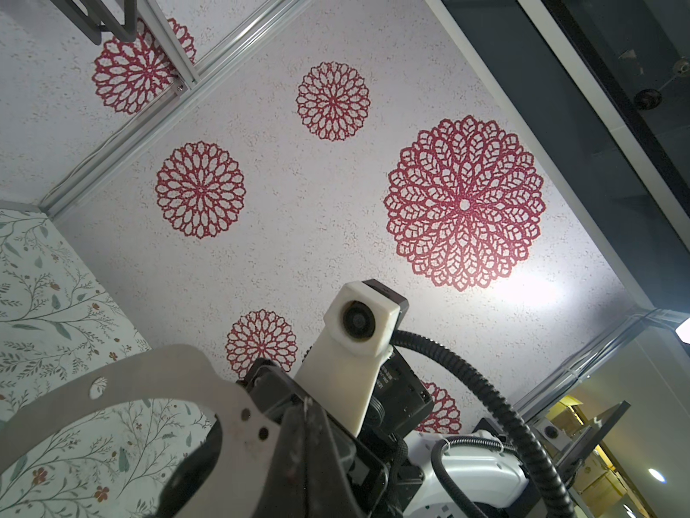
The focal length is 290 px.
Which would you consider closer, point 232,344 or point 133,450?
point 133,450

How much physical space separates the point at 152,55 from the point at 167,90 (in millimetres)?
93

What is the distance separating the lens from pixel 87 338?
43.5 centimetres

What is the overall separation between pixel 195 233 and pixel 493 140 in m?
0.728

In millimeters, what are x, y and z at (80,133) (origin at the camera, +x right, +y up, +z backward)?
(-520, 233, -499)

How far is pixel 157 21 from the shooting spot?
16.69 inches

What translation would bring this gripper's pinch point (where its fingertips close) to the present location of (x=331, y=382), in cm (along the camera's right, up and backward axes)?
(0.4, -2.5, -9.5)

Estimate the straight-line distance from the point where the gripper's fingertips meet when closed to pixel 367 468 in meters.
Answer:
0.102

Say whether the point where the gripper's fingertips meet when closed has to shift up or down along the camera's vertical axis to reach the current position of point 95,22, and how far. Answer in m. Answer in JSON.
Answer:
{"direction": "up", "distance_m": 0.312}

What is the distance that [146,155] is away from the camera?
23.93 inches

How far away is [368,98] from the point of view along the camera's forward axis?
2.237 feet

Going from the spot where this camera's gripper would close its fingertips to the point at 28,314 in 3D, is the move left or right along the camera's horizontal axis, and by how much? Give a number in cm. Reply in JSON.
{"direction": "left", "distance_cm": 45.4}

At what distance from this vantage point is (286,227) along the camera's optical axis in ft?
2.199

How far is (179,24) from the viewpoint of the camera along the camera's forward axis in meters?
0.484

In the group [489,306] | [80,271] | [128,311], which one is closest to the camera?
[80,271]

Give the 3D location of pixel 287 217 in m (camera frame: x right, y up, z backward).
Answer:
(-0.140, 0.091, -0.669)

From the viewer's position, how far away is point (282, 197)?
0.665 m

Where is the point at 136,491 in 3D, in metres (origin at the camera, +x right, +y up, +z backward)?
(-0.287, -0.301, -0.365)

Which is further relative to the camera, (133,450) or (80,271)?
(80,271)

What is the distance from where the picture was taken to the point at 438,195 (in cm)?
72.1

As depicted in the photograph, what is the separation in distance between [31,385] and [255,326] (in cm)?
39.7

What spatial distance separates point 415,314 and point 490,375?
0.234 metres

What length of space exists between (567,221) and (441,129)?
1.199ft

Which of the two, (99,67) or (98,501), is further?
(99,67)

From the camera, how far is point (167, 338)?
636 mm

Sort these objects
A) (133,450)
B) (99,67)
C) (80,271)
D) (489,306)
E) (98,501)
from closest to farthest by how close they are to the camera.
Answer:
(98,501) < (133,450) < (99,67) < (80,271) < (489,306)
